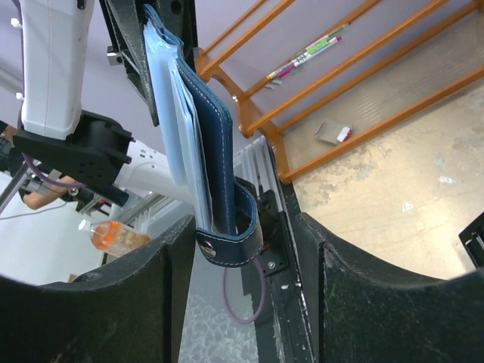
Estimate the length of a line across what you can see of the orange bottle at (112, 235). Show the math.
Actual size ~ 9.0 cm
Endpoints: (105, 252), (118, 222)
Size in pixels = sqrt((118 - 105)**2 + (252 - 222)**2) = 33 px
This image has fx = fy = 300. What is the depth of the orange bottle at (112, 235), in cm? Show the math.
Distance from the camera = focal length * actual size / size in pixels = 300 * 9.0 / 33 = 81.8 cm
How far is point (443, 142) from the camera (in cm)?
49.2
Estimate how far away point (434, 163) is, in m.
0.484
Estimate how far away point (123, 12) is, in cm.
20.2
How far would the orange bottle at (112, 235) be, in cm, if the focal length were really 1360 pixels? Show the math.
Distance from the camera = focal length * actual size / size in pixels = 1360 * 9.0 / 33 = 370.9 cm
